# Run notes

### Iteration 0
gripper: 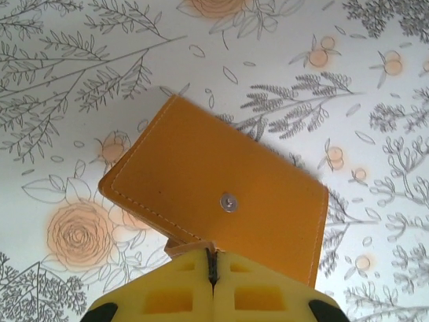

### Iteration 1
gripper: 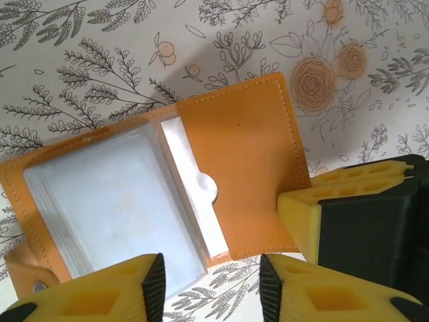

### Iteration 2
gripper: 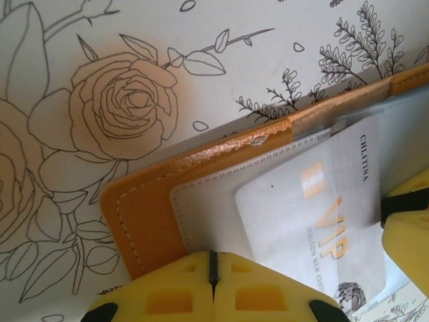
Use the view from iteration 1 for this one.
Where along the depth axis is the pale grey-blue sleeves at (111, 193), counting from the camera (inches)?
Roughly 6.3 in.

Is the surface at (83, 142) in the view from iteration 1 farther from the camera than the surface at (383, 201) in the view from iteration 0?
No.

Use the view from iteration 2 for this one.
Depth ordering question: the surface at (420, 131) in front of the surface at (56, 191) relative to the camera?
No.

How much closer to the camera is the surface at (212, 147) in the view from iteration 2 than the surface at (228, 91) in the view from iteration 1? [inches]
2.9 in.

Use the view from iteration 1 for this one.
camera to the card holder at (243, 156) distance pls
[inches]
Roughly 6.6 in.

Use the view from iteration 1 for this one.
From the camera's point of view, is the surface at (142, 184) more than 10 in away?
No.

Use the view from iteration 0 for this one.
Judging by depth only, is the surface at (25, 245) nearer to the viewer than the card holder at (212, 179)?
No.

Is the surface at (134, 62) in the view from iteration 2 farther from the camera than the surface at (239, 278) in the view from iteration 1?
No.

